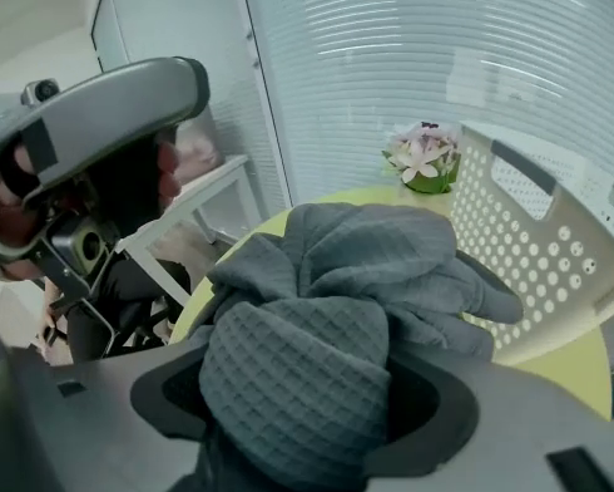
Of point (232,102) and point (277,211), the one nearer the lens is point (232,102).
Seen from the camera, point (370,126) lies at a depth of 471 millimetres.
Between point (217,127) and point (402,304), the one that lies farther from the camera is point (217,127).
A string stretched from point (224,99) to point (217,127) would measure 154 millimetres.
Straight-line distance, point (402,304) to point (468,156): 227 millimetres.
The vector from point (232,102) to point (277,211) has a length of 531 millimetres.
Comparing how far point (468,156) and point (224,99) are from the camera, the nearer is point (468,156).
